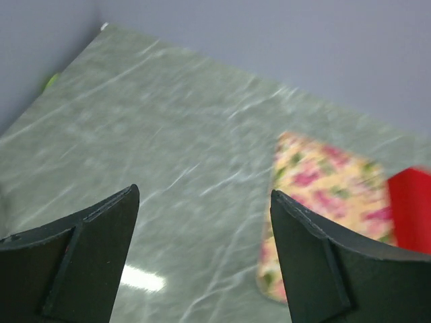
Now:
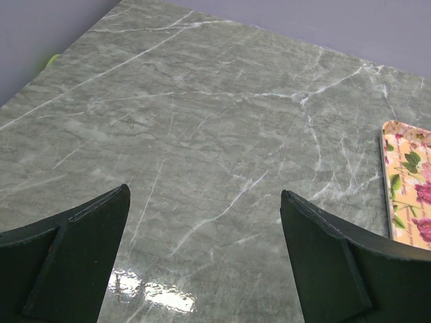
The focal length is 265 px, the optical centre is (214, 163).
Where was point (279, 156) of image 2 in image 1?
[208, 154]
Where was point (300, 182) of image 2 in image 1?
[218, 171]
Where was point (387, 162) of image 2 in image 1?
[278, 160]
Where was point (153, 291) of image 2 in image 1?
hidden
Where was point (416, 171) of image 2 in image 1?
[296, 166]
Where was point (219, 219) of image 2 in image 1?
[164, 192]
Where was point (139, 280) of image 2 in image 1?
hidden
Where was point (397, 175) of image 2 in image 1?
[284, 168]
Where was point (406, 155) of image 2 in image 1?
[293, 154]
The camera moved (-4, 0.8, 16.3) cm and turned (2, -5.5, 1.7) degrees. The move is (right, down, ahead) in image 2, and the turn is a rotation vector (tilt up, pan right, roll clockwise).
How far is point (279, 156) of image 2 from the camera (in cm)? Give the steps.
In image 1: (208, 154)
Lens distortion: small
With the camera's turn undone = (208, 154) rotated by (-2, 5.5, -1.7) degrees = (233, 163)
Parallax in x = 233 − 279 = -46 px
Pixels from centre = 233 − 214 = 19 px
Depth = (focal length × move right − pixels from centre × move ahead) ÷ parallax = (265 × (-4) − 19 × 16.3) ÷ (-46) = (-1060 − 309.7) ÷ (-46) = -1369.7 ÷ (-46) = 29.8 cm
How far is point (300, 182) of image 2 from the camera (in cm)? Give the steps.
In image 1: (218, 171)
Lens distortion: small
With the camera's turn undone = (218, 171) rotated by (-2, 5.5, -1.7) degrees = (244, 180)
Parallax in x = 244 − 300 = -56 px
Pixels from centre = 244 − 214 = 30 px
Depth = (focal length × move right − pixels from centre × move ahead) ÷ parallax = (265 × (-4) − 30 × 16.3) ÷ (-56) = (-1060 − 489) ÷ (-56) = -1549 ÷ (-56) = 27.7 cm
